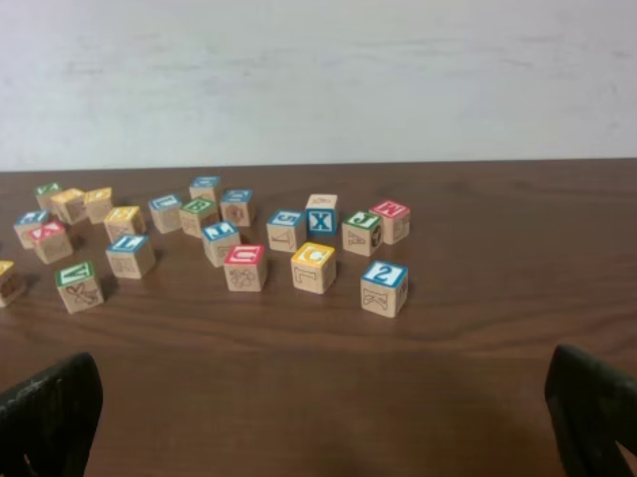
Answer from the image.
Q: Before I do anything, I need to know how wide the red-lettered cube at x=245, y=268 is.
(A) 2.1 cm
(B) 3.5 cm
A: (B)
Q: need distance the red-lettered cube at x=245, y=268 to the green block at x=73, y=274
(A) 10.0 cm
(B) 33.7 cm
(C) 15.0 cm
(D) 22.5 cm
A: (C)
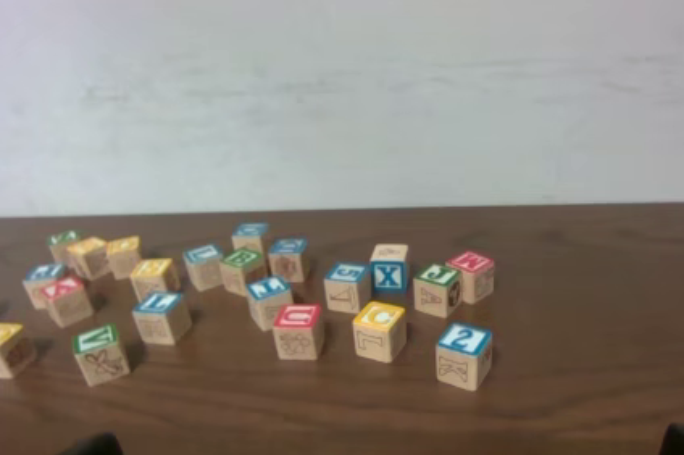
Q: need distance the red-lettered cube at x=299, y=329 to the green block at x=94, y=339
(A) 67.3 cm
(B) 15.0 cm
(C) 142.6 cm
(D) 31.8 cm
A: (B)
